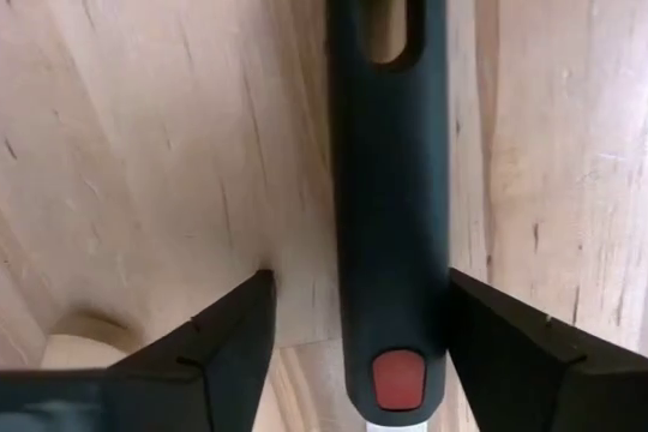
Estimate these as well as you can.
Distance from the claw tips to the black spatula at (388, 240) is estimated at 0.031 meters.
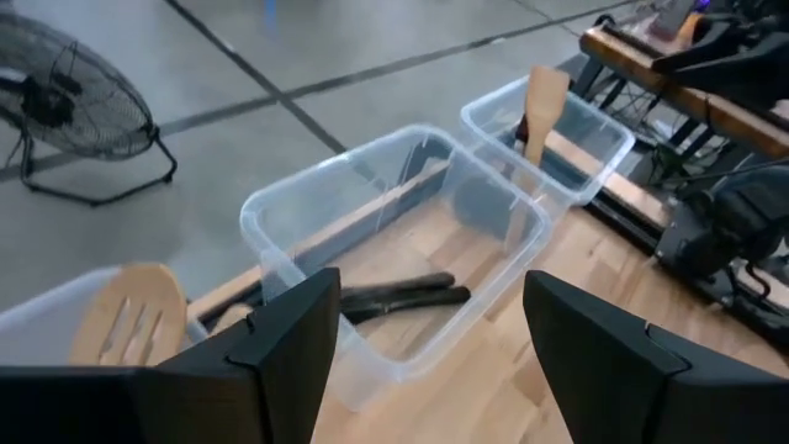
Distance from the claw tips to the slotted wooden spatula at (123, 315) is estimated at 0.212 meters.
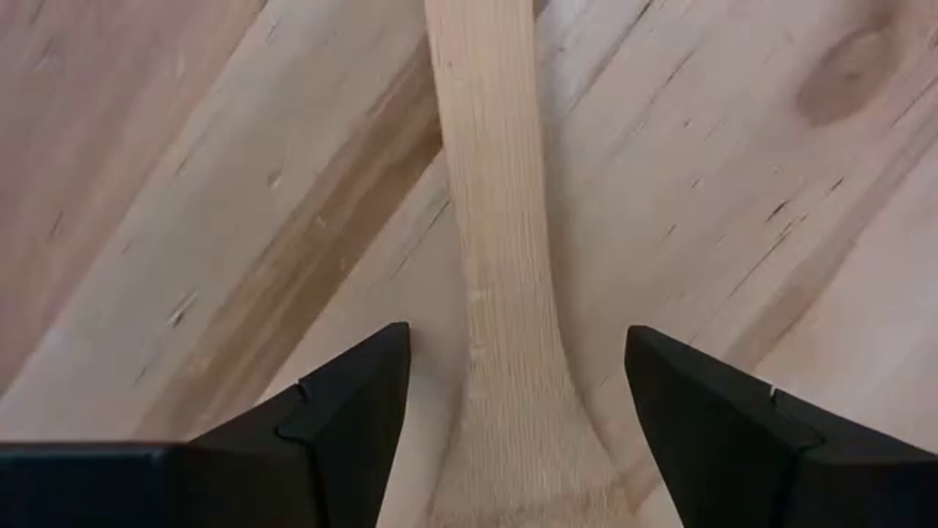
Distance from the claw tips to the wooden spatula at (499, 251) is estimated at 0.025 meters.
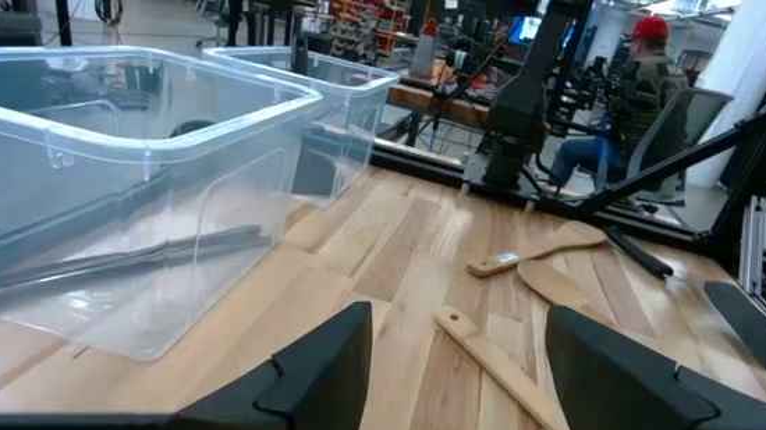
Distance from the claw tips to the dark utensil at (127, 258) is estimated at 0.240 meters.
